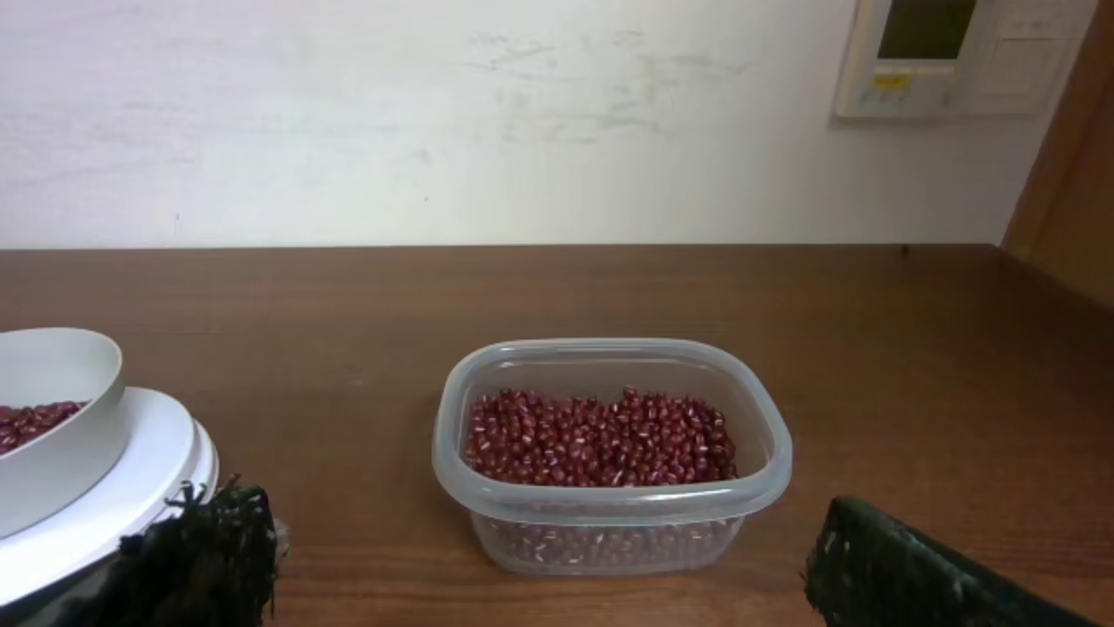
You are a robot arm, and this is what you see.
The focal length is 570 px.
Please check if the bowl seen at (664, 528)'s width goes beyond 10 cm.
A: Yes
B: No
A: Yes
